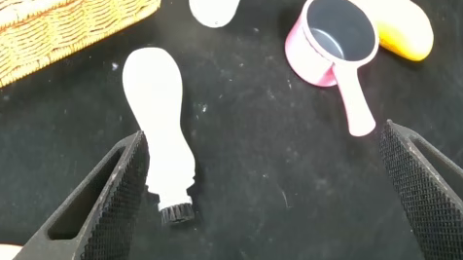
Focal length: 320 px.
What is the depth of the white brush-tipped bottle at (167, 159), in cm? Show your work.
Physical size ≈ 14.7 cm
Edge pixels: (145, 48), (180, 221)
Size in pixels = sqrt((180 - 145)^2 + (221 - 48)^2) = 177 px
Depth = focal length * physical size / size in pixels = 320 * 14.7 / 177 = 26.6 cm
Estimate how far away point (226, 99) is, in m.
0.310
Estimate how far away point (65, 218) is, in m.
0.078
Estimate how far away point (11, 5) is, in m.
0.265
